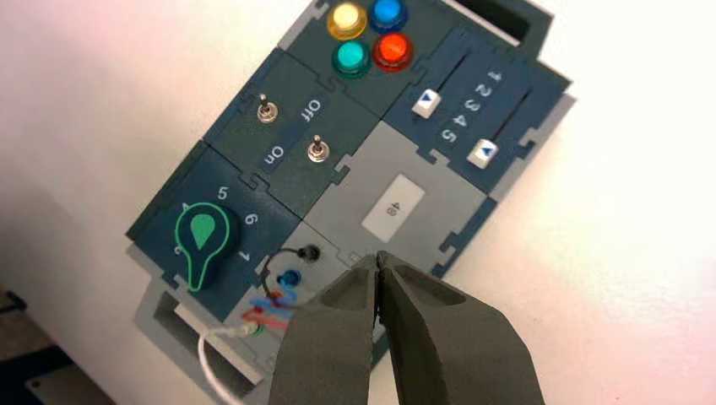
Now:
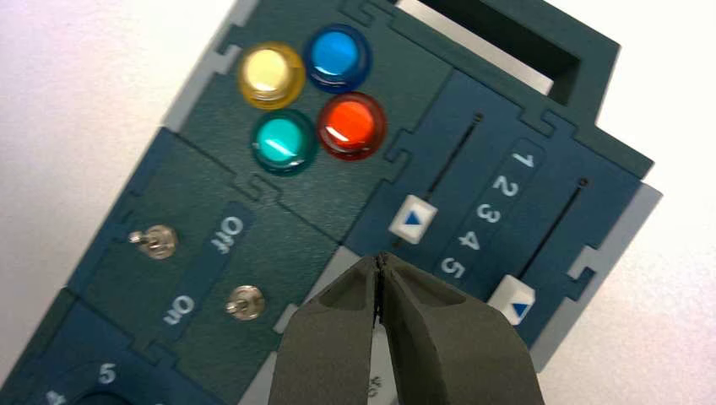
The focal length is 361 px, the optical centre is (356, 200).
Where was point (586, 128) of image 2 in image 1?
[531, 61]
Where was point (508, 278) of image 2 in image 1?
[482, 139]
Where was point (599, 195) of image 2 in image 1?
[539, 98]
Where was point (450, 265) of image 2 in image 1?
[447, 134]
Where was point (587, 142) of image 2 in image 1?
[532, 68]
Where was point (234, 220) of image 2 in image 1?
[316, 102]
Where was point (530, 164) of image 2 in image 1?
[498, 78]
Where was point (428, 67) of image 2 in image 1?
[440, 22]
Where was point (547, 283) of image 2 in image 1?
[506, 145]
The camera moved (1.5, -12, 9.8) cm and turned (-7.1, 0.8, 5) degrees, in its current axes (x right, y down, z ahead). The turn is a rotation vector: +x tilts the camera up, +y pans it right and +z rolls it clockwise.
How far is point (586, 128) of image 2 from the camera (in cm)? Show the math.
Same point in image 1: (531, 61)
Lens distortion: small
With the camera's turn undone = (531, 61) rotated by (7.1, -0.8, -5) degrees = (520, -8)
Disparity in y = -8 − 128 = -136 px
Pixels from centre = -8 − 200 = -208 px
Depth = (focal length × move down − pixels from centre × move ahead) ÷ disparity = (361 × (-12) − (-208) × 9.8) ÷ (-136) = (-4332 − (-2038.4)) ÷ (-136) = -2293.6 ÷ (-136) = 16.9 cm
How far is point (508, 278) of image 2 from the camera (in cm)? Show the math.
Same point in image 1: (482, 139)
Lens distortion: small
With the camera's turn undone = (482, 139) rotated by (7.1, -0.8, -5) degrees = (472, 81)
Disparity in y = 81 − 278 = -197 px
Pixels from centre = 81 − 200 = -119 px
Depth = (focal length × move down − pixels from centre × move ahead) ÷ disparity = (361 × (-12) − (-119) × 9.8) ÷ (-197) = (-4332 − (-1166.2)) ÷ (-197) = -3165.8 ÷ (-197) = 16.1 cm
